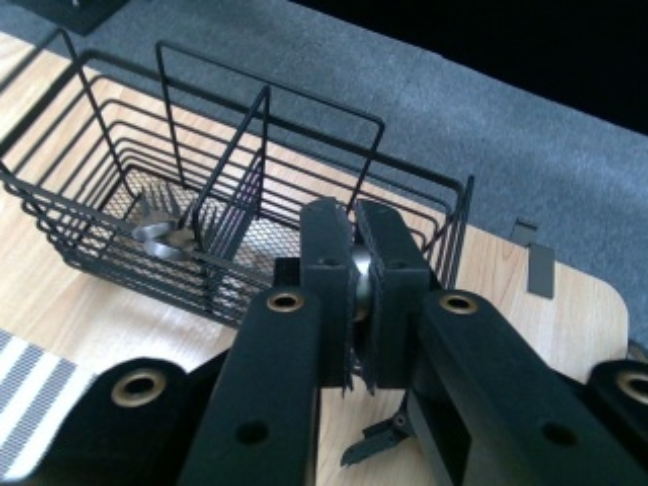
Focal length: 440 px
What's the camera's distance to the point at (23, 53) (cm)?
Approximately 36.9 centimeters
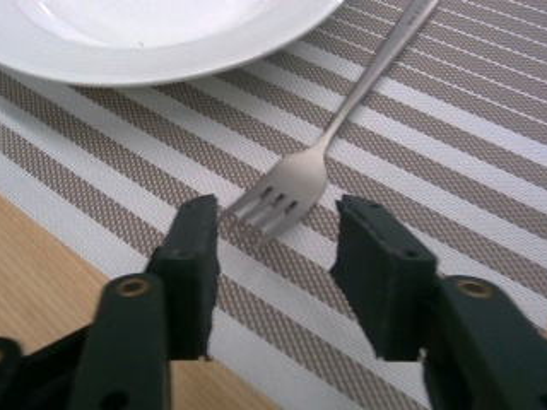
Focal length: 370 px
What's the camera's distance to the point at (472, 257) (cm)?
Approximately 14.7 centimeters
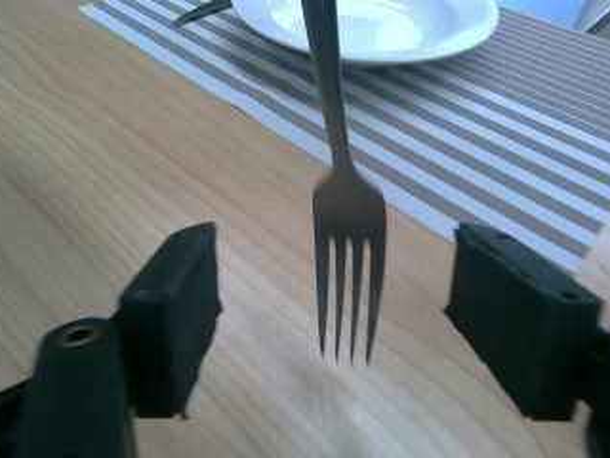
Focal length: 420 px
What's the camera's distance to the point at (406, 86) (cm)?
Approximately 31.2 centimeters
